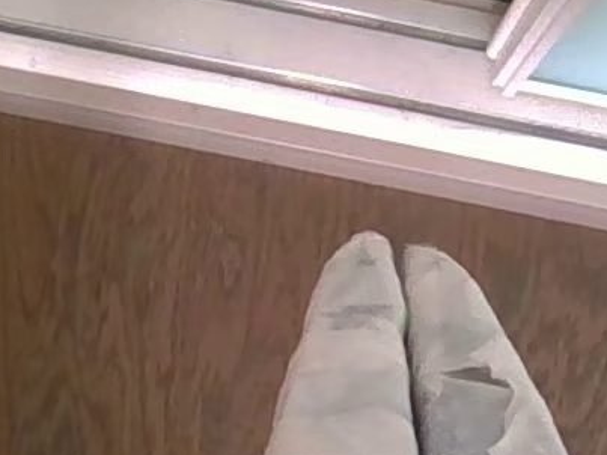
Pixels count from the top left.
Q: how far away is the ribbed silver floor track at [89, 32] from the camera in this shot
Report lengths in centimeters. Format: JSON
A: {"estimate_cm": 55.9}
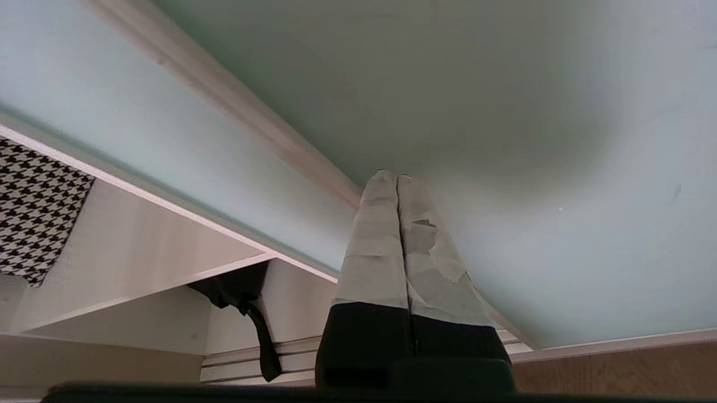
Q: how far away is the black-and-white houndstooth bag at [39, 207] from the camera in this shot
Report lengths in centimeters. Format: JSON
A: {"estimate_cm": 68.3}
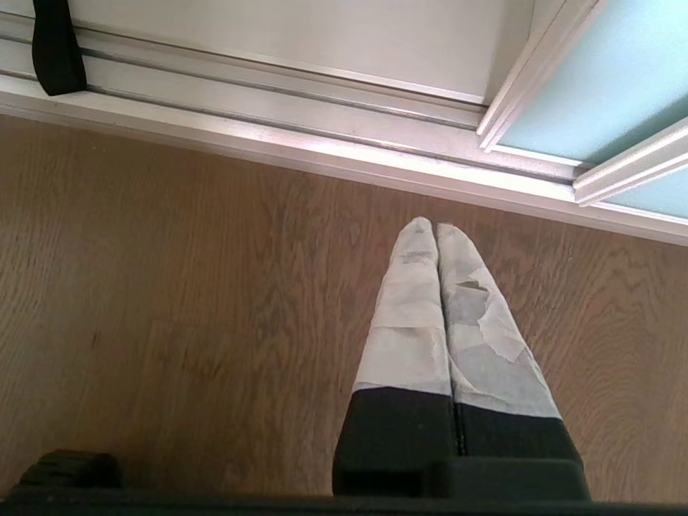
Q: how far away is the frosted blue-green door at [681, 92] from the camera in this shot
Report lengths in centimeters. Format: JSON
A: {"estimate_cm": 31.1}
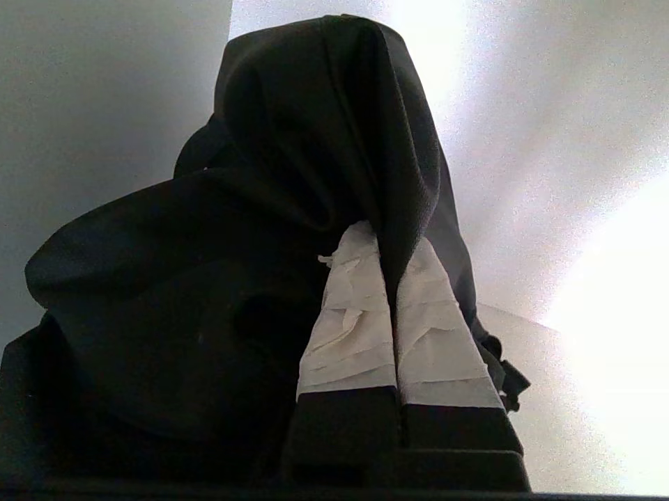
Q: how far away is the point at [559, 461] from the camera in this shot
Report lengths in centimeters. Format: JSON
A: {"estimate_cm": 36.2}
